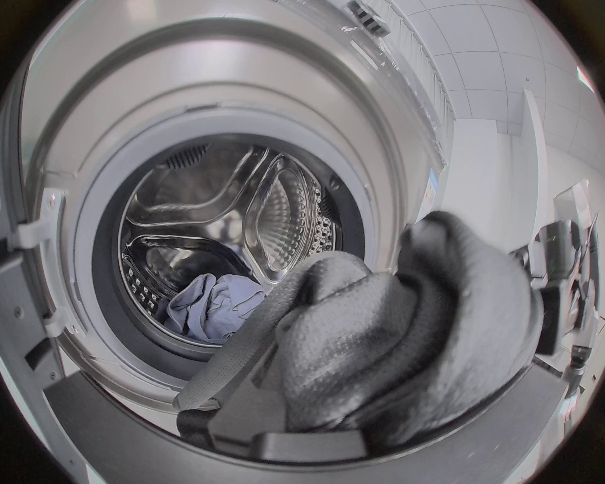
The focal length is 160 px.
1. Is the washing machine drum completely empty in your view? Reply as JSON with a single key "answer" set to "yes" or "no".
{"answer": "no"}
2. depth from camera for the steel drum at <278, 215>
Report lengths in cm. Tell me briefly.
That's 45 centimetres.
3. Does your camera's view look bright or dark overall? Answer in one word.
Bright
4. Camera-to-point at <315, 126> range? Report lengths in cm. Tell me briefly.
Looks like 12 centimetres.
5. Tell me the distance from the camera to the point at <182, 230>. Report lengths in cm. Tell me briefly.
Depth: 33 centimetres.
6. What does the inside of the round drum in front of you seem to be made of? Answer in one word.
Metal
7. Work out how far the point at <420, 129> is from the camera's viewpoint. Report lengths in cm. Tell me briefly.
About 18 centimetres from the camera.
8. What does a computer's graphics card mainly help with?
Rendering images and video
